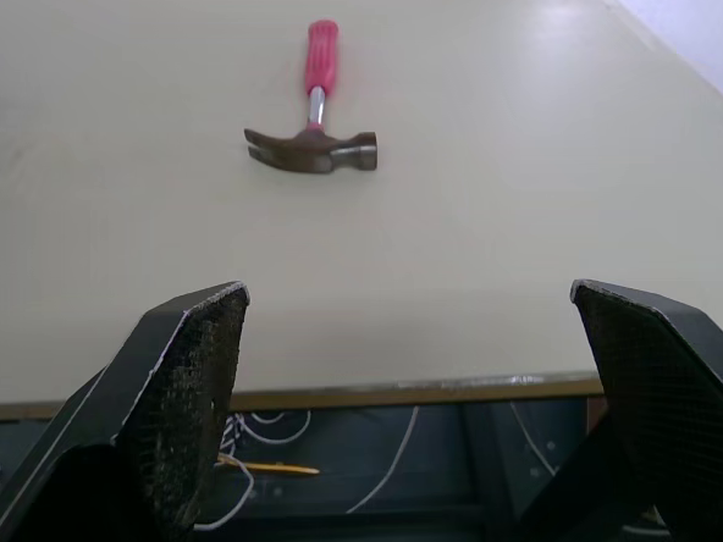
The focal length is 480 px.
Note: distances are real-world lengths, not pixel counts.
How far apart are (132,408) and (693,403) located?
7.4 centimetres

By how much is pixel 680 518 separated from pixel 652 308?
1.21 inches

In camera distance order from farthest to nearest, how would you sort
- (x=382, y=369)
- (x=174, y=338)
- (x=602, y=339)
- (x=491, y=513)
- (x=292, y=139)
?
(x=491, y=513) > (x=292, y=139) > (x=382, y=369) > (x=602, y=339) > (x=174, y=338)

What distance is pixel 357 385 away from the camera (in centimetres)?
20.4

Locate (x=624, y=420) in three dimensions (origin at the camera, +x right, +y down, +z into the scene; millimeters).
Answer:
(47, 27, 83)

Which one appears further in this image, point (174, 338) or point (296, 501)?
point (296, 501)

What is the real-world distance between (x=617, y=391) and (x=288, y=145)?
0.806 feet

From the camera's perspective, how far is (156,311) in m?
0.074

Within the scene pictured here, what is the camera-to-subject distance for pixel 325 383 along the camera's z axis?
0.203m

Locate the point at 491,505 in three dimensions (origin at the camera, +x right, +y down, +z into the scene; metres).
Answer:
(0.232, 0.420, 0.843)

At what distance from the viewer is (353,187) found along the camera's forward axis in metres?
0.296

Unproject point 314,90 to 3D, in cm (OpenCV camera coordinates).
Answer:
(-3.3, -12.6, 33.5)

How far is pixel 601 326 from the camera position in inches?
3.62

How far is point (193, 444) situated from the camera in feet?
0.234

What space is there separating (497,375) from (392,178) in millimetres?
146

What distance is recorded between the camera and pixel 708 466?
62 mm

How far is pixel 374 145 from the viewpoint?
11.66 inches

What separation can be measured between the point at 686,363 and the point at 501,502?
35.43 inches

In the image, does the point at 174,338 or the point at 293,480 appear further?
the point at 293,480

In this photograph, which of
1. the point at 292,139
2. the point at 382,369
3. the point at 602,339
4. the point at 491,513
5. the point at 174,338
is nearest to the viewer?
the point at 174,338

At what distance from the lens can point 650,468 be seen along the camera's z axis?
7.5cm
